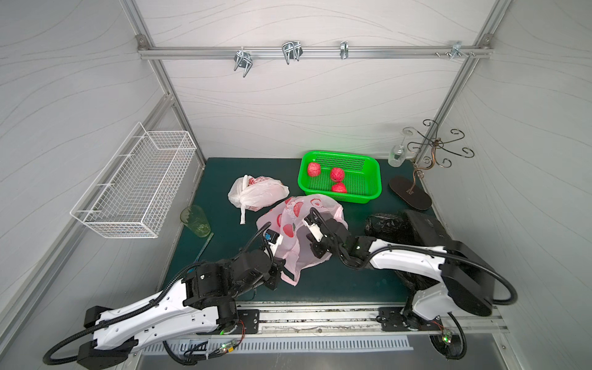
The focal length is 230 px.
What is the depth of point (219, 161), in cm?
125.3
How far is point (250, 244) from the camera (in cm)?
48.6
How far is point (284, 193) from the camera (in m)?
1.044
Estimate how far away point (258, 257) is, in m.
0.503
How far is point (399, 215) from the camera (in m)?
0.874
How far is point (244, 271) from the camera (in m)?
0.471
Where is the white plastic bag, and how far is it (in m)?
(255, 194), 0.948 m
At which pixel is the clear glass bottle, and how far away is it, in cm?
(397, 156), 97.6 cm
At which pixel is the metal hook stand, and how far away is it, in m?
(437, 145), 0.858 m
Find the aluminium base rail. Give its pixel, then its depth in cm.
(294, 315), 76.7 cm
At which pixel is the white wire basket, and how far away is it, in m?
(154, 165), 0.779 m
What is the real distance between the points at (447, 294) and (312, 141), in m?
0.862
